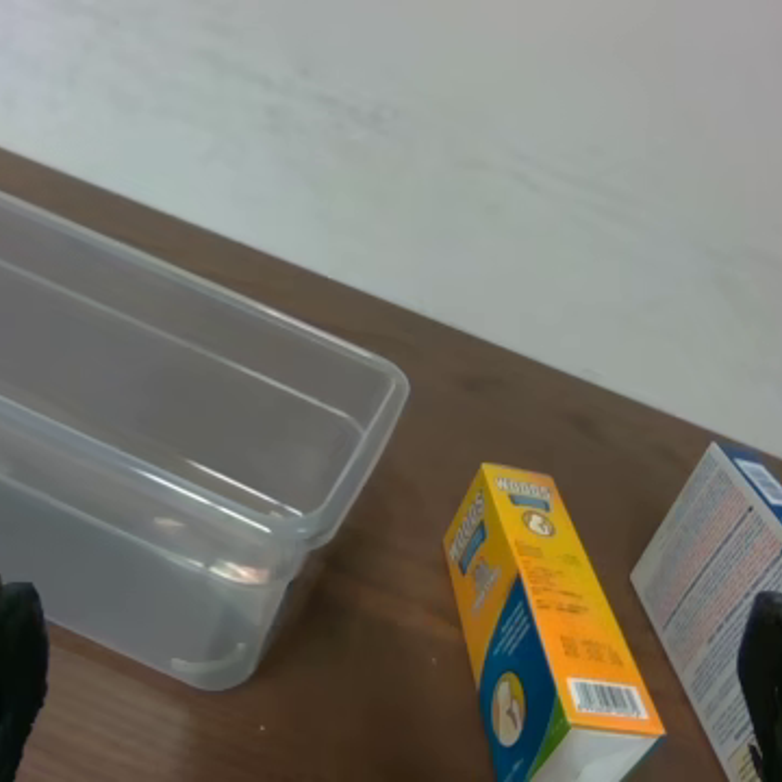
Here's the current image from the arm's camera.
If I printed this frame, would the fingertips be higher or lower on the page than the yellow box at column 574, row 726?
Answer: Higher
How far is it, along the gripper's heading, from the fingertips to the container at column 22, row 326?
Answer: 25.9 centimeters
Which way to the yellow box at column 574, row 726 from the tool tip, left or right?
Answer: Right
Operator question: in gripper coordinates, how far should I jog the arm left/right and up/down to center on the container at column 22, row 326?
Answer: Left 18.6 centimeters; down 4.7 centimeters
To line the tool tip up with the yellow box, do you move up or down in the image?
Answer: Down
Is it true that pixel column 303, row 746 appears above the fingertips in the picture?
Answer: Nope
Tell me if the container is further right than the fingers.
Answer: Nope
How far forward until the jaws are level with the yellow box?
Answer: 9.6 centimeters
